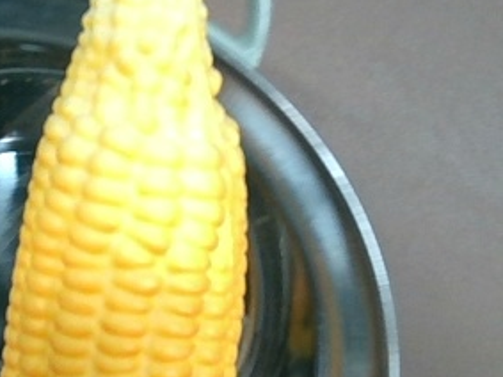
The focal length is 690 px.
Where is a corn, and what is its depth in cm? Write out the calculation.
Location: (128, 283)
Edges: (18, 254), (243, 276)
Apparent span = √((243 - 18)² + (276 - 254)²) = 226 px
Physical span ≈ 4.0 cm
Distance from the camera = focal length · physical span / apparent span = 690 · 4.0 / 226 = 12.2 cm
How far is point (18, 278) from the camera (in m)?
0.124
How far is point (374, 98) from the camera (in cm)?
32.6
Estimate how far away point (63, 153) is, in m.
0.116
